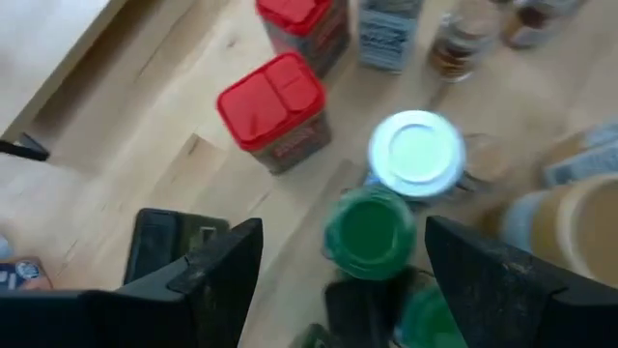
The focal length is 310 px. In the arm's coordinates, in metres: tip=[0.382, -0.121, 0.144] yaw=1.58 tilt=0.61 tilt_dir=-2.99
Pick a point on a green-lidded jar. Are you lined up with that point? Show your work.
Green-lidded jar: at (370, 233)
Going straight down, the gripper lands at: (341, 238)
Error right in the image ≈ 0.014 m
Error up in the image ≈ 0.002 m
Image right, in the arm's axes = (cos(yaw), sin(yaw)) = (cos(1.58), sin(1.58)) = (-0.009, 1.000)
Image up, in the arm's axes = (-sin(yaw), cos(yaw)) = (-1.000, -0.009)
Move = error right · image right + error up · image up = 0.014 · (-0.009, 1.000) + 0.002 · (-1.000, -0.009) = (-0.002, 0.014) m
Target = tip + move = (0.382, -0.121) + (-0.002, 0.014) = (0.380, -0.107) m
Distance to move = √((-0.002)² + 0.014²) = 0.014 m
Lined up (within 0.02 m)? 0.014 < 0.02, so yes
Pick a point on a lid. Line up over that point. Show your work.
Lid: at (275, 98)
Going straight down, the gripper lands at: (341, 238)
Error right in the image ≈ -0.038 m
Error up in the image ≈ 0.087 m
Image right, in the arm's axes = (cos(yaw), sin(yaw)) = (cos(1.58), sin(1.58)) = (-0.009, 1.000)
Image up, in the arm's axes = (-sin(yaw), cos(yaw)) = (-1.000, -0.009)
Move = error right · image right + error up · image up = -0.038 · (-0.009, 1.000) + 0.087 · (-1.000, -0.009) = (-0.087, -0.039) m
Target = tip + move = (0.382, -0.121) + (-0.087, -0.039) = (0.295, -0.160) m
Distance to move = √((-0.087)² + (-0.039)²) = 0.095 m
Lined up already (within 0.02 m)? 0.095 ≥ 0.02, so no
